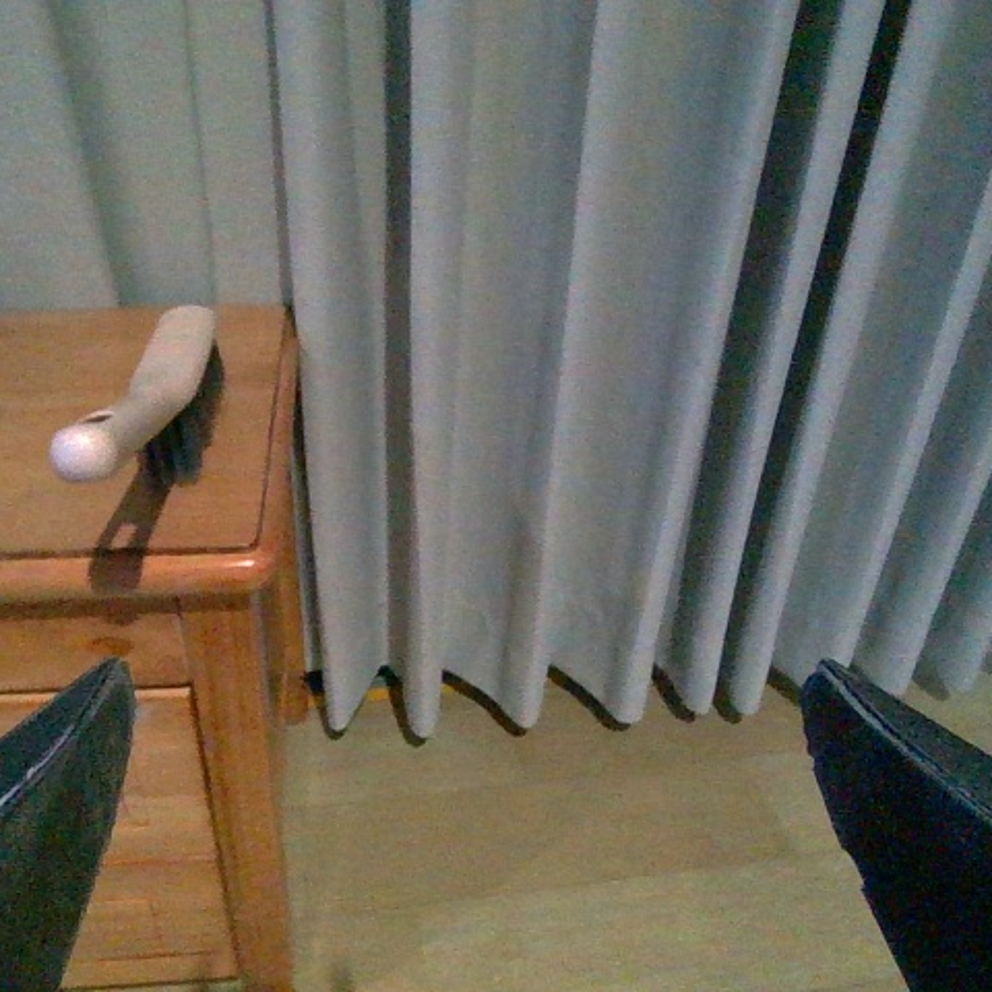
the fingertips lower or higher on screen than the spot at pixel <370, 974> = Higher
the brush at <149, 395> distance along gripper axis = 11.9 inches
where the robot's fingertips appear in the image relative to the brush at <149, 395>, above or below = Below
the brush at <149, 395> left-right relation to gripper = Left
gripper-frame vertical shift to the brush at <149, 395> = Down by 3.4 inches
